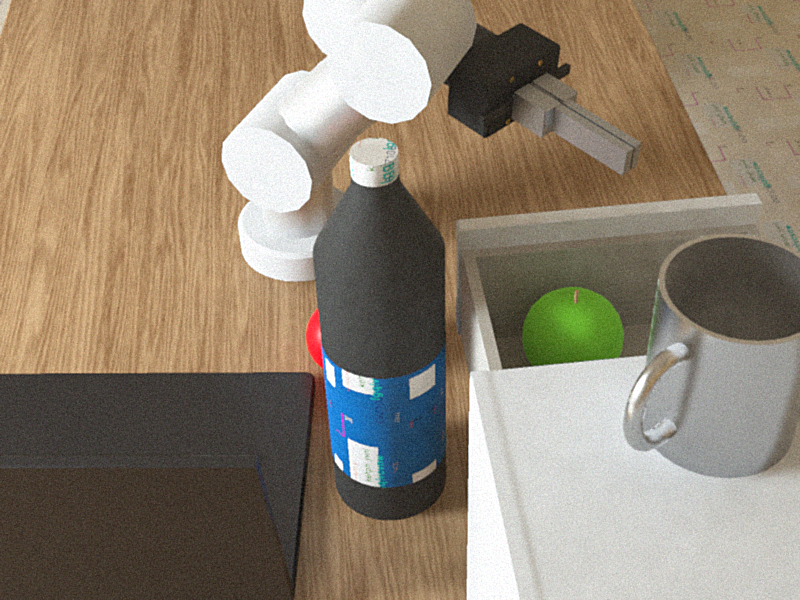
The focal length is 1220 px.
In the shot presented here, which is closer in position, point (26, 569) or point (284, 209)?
point (26, 569)

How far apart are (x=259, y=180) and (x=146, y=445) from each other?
256mm

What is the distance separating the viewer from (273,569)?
821 millimetres

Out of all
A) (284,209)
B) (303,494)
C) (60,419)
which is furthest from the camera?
(284,209)

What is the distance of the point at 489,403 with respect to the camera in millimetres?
694

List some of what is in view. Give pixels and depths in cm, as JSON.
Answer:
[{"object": "bottle", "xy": [383, 340], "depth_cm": 80.1}]

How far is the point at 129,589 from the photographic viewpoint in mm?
853

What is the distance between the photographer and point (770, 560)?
0.61 m

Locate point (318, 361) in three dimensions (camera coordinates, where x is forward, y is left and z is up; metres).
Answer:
(1.018, 0.068, -0.051)

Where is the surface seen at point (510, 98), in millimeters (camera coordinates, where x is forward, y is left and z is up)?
(1003, -91, 166)

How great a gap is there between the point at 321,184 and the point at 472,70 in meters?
0.19

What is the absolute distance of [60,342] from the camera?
108.6 centimetres

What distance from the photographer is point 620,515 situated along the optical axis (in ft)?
2.08

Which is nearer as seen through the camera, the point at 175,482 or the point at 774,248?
the point at 774,248

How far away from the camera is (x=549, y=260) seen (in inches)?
33.36

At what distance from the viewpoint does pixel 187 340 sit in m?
1.08

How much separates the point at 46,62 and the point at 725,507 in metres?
1.07

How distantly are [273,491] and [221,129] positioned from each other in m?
0.52
